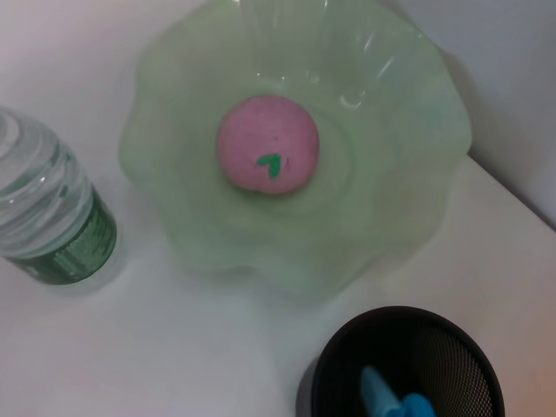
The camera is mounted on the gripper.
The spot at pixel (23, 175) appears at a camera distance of 8.7 in.
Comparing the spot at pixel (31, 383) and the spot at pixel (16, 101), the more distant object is the spot at pixel (16, 101).
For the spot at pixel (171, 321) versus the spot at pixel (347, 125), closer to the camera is the spot at pixel (171, 321).
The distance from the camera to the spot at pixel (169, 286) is 13.4 in.
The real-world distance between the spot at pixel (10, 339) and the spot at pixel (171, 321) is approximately 3.8 in.
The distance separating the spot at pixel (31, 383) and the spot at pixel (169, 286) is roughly 3.8 in.
